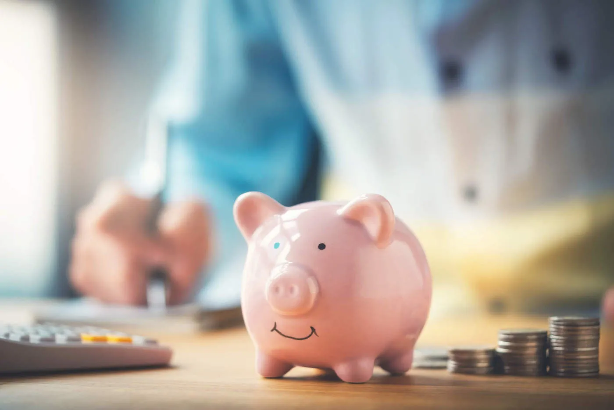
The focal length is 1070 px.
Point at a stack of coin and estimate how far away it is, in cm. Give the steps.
Position in the image: (574, 346)
Edges: (573, 316), (575, 377)
Apparent size = √((575 - 573)² + (377 - 316)²) = 61 px
Real size ≈ 3.0 cm
Distance = focal length × real size / apparent size = 1070 × 3.0 / 61 = 52.6 cm
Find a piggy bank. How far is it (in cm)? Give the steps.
Position in the image: (331, 286)
Edges: (235, 220), (414, 340)
Apparent size = √((414 - 235)² + (340 - 220)²) = 216 px
Real size ≈ 10.2 cm
Distance = focal length × real size / apparent size = 1070 × 10.2 / 216 = 50.5 cm
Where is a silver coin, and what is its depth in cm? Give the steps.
Position in the image: (523, 333)
Edges: (498, 332), (547, 334)
Apparent size = √((547 - 498)² + (334 - 332)²) = 49 px
Real size ≈ 2.4 cm
Distance = focal length × real size / apparent size = 1070 × 2.4 / 49 = 52.4 cm
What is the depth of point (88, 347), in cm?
55.6
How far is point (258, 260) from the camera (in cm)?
51.7
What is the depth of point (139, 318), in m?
0.791
